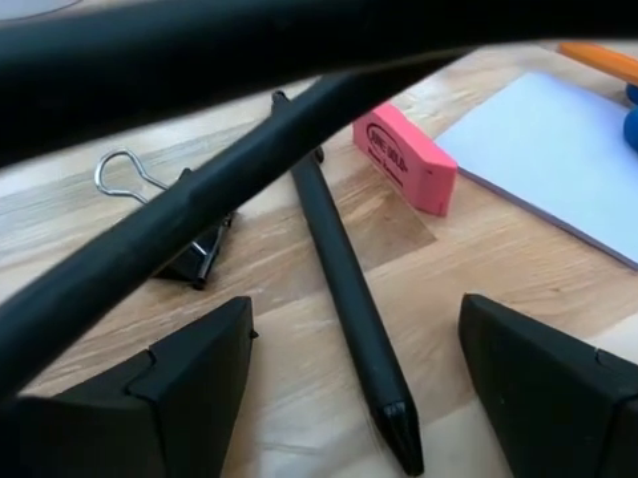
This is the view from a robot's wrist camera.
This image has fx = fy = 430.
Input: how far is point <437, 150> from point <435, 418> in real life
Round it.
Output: 7 cm.
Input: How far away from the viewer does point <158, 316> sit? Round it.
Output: 11 cm.
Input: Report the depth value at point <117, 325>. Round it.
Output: 11 cm.
